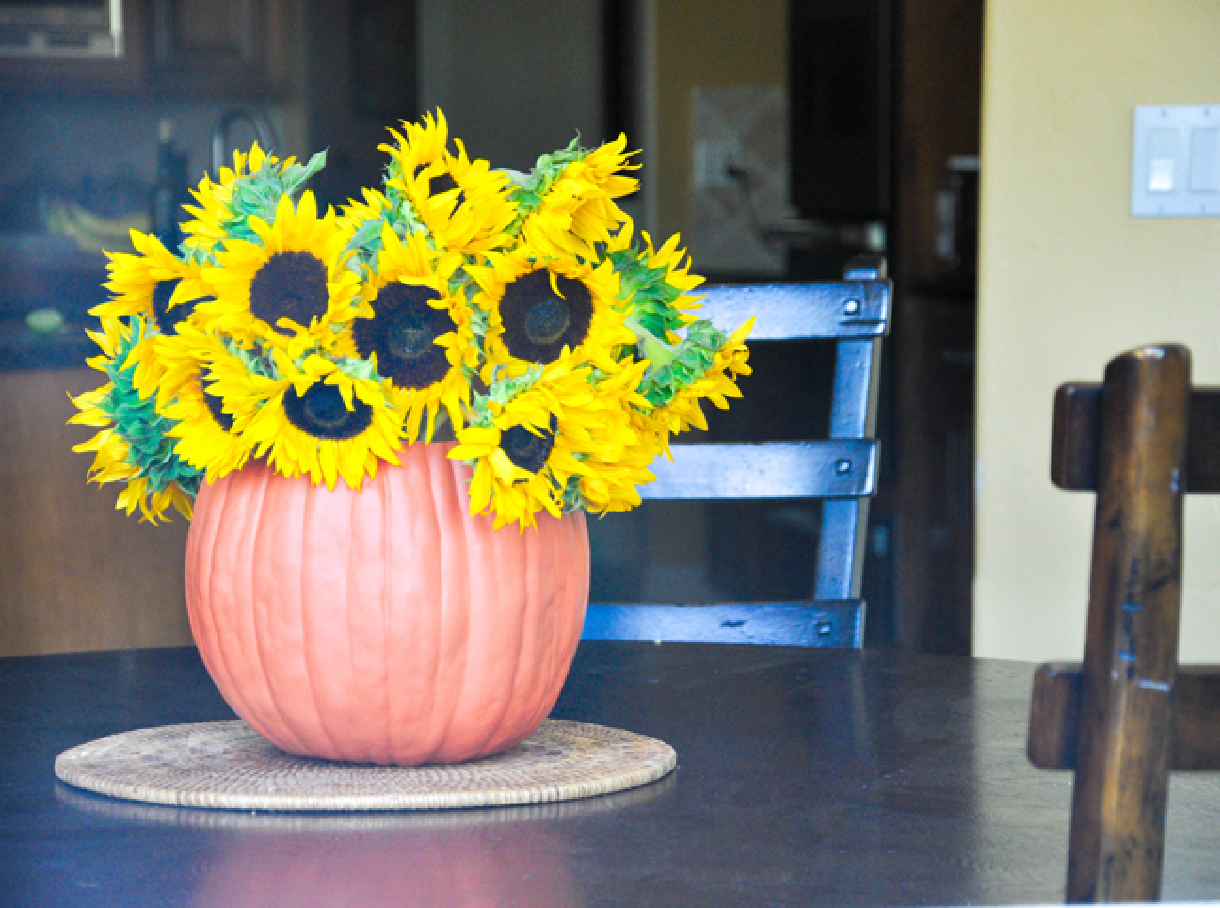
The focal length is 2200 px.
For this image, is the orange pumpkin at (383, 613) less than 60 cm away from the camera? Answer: no
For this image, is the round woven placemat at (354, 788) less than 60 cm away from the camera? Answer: no
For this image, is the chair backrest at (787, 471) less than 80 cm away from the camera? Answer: no
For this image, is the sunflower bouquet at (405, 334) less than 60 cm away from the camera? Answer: no
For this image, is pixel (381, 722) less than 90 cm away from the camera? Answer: no
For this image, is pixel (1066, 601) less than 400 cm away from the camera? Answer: yes
